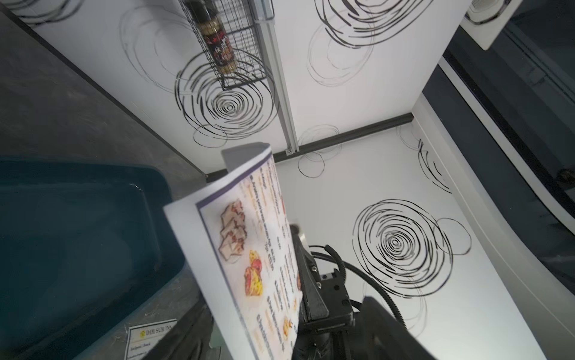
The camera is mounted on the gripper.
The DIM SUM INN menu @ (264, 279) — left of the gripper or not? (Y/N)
Y

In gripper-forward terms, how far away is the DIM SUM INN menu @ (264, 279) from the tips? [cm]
1.5 cm

